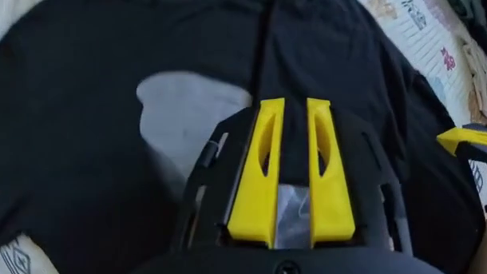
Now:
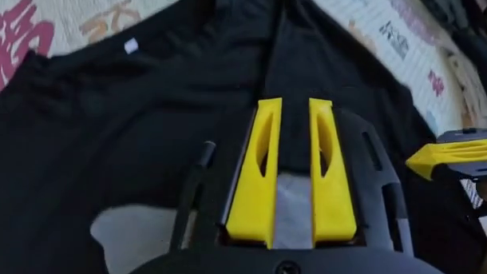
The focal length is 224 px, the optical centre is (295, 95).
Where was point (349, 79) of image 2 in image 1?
[371, 25]
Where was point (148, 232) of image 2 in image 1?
[192, 90]
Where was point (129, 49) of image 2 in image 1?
out of view
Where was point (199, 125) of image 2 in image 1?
[252, 22]
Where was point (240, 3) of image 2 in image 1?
out of view
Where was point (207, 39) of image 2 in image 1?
out of view
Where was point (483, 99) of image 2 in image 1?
out of view
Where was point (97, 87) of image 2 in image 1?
out of view
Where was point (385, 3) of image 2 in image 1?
out of view
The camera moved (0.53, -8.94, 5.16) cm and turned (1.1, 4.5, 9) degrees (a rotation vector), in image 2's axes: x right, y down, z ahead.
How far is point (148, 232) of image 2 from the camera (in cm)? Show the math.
Match in image 1: (192, 90)
Lens distortion: too large to triangulate
Depth by eye ≈ 13.0 cm
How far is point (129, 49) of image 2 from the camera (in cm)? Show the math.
Match in image 1: out of view, so can't triangulate
Depth by eye ≈ 17.4 cm
